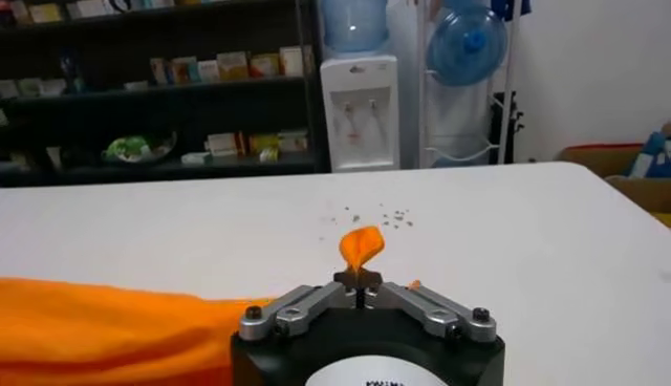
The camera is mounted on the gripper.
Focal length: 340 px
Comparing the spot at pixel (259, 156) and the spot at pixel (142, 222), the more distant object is the spot at pixel (259, 156).
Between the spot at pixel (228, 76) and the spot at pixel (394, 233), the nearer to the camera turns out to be the spot at pixel (394, 233).
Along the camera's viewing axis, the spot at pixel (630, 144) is 1.67 m out.
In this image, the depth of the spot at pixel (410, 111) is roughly 1.72 m.
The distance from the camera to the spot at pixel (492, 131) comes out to 1.62 m.
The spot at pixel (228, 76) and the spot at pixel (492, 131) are 1.28 m apart.
